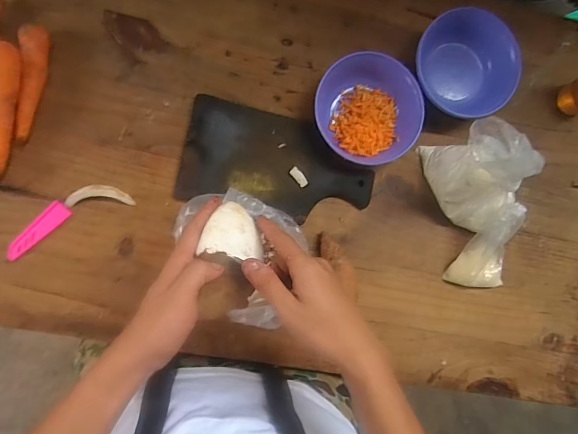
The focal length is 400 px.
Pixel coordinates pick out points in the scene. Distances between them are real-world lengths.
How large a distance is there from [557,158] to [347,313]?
0.535m

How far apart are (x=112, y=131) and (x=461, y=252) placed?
0.524 metres

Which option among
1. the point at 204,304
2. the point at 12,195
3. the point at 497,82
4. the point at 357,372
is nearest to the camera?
the point at 357,372

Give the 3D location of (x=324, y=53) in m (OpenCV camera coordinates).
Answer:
(0.052, -0.238, 0.587)

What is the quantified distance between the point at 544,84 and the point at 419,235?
0.343 m

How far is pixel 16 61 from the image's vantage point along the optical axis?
0.512 meters

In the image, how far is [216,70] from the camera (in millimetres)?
567

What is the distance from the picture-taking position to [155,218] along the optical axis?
543 mm

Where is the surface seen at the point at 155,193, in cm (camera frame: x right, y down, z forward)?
(-17.9, -3.1, 54.6)

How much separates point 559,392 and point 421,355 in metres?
0.256

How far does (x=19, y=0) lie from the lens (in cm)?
53.8

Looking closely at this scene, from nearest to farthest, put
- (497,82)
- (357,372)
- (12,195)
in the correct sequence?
(357,372)
(12,195)
(497,82)

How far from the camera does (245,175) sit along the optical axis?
0.549m

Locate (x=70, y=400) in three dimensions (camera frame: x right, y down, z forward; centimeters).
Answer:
(-16.7, 14.1, 31.2)

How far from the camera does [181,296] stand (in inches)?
13.20

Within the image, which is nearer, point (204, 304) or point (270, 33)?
point (204, 304)

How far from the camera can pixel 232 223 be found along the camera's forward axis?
0.389 meters

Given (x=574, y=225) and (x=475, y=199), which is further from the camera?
(x=574, y=225)

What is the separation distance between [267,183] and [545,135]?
1.609ft

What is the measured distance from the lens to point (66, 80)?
541mm

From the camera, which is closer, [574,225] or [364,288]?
[364,288]

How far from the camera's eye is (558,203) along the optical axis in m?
0.651

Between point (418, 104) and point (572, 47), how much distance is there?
352mm
